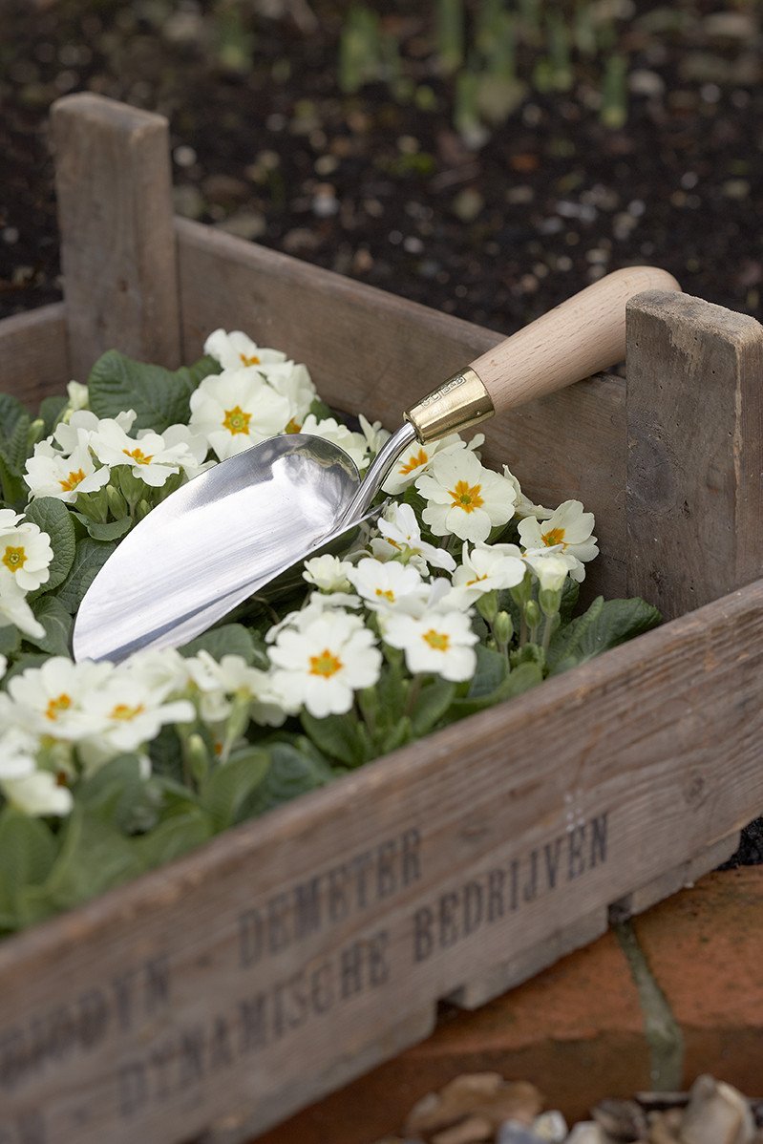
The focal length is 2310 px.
### What depth would a depth sensor at the camera report for the crate corner post near column 116, row 230?
About 43.4 in.

### Give the range difference of the surface at column 525, row 461 relative to the surface at column 555, row 872.
About 5.7 in.

### How much distance lies between the metal scoop near column 321, row 486 and the wooden handle near column 567, row 340, point to point?
About 4.8 in.

### Depth of the metal scoop near column 321, row 486 from the viewer?
About 37.6 in.

### How far apart are the surface at column 8, row 225 and the crate corner post near column 116, row 230 in real space, point to point?
About 10.5 in.

### Please report the distance between the lens and the wooden handle near column 567, row 340.
About 35.9 in.

